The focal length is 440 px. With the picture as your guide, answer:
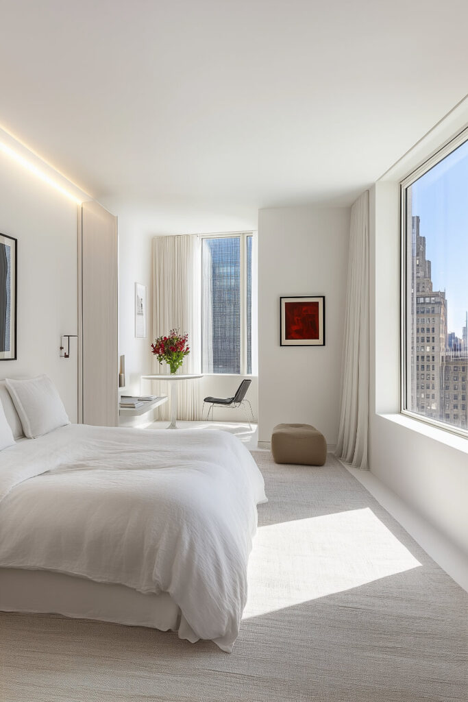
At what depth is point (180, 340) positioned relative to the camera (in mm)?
6488

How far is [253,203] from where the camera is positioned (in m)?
5.10

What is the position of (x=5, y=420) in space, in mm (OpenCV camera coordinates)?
(-1505, 457, 2885)

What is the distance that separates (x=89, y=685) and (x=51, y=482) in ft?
2.89

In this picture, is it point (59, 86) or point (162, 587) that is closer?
point (162, 587)

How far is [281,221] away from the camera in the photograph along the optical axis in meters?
5.27

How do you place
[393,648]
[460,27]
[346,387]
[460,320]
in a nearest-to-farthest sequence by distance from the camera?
1. [393,648]
2. [460,27]
3. [460,320]
4. [346,387]

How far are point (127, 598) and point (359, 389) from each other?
10.8 feet

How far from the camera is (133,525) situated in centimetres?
191

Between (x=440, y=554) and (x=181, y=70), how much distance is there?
10.6 ft

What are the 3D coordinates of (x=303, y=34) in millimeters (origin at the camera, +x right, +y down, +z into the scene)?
(351, -1590, 2205)

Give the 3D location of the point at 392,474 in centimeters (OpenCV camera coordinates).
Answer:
(139, 108, 384)

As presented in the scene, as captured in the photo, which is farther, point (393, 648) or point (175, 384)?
point (175, 384)

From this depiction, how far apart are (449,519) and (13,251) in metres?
3.74

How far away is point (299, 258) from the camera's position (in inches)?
207

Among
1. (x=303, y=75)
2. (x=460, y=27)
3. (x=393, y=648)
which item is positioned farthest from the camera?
(x=303, y=75)

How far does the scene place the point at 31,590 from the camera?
6.65 ft

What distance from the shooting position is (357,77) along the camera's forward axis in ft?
8.43

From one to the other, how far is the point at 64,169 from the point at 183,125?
56.2 inches

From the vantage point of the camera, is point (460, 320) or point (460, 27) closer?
point (460, 27)

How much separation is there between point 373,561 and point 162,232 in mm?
5429

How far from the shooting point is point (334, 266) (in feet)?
17.1

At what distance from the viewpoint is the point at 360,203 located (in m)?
4.77
